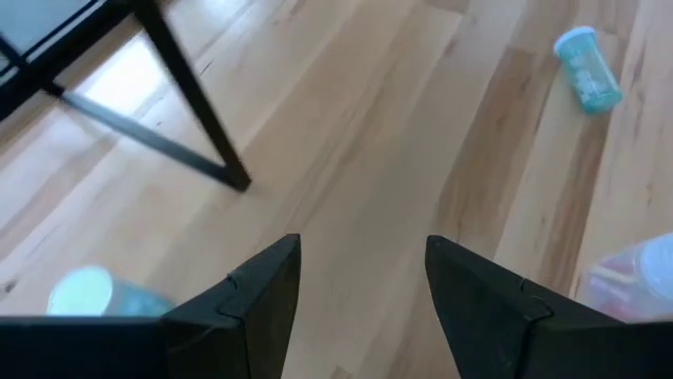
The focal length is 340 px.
Question: Am I right that pixel [395, 99] is closer to the camera than pixel [431, 204], or not? Return a boolean.
Answer: False

Question: How far back from the lens is pixel [38, 244] in metres?
Answer: 0.217 metres

Question: How much distance separates the camera from pixel [388, 64] in metres?
Answer: 0.276 metres

